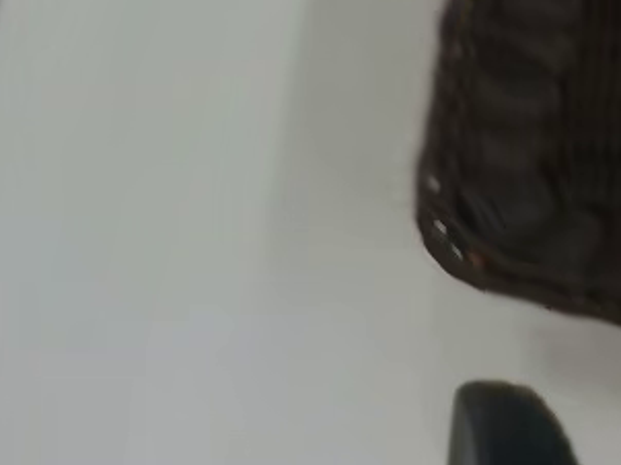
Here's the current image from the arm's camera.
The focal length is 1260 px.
Input: From the camera's point of view, is the point at 241,70 or the point at 513,13 farther away?
A) the point at 241,70
B) the point at 513,13
Output: A
Input: nearer the camera? the point at 426,215 or the point at 149,258
A) the point at 149,258
B) the point at 426,215
Output: B
Input: What's the depth of the black basket near 601,93 in this frame?
A) 2.2 inches
B) 4.6 inches
C) 9.6 inches
D) 20.2 inches
Output: D
Input: Kindly provide the distance between the black basket near 601,93 and the point at 241,70.
A) 12.8 inches
B) 7.4 inches
Output: B
Input: How far is the point at 513,13 to the point at 81,284?
A) 3.4 inches
B) 11.5 inches
C) 6.2 inches
Output: B
Input: Give me the depth of the point at 81,284.
A) 26.1 inches
B) 37.5 inches
C) 77.9 inches
D) 54.1 inches
Output: A
Input: If I'm looking through this camera, how far away is the point at 110,356?
A) 25.9 inches
B) 37.2 inches
Output: A
